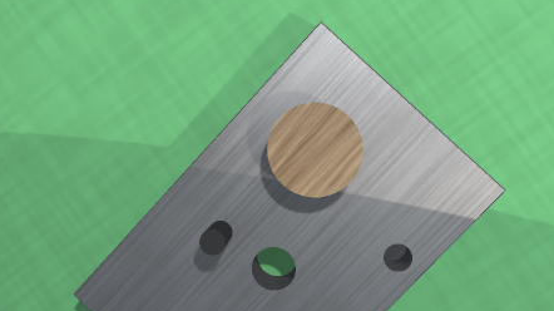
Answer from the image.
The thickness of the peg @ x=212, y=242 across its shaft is 0.9cm.
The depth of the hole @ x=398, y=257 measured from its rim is 1.8cm.
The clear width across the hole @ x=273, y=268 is 1.6cm.
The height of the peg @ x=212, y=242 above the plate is 1.9cm.
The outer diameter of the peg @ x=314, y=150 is 3.2cm.
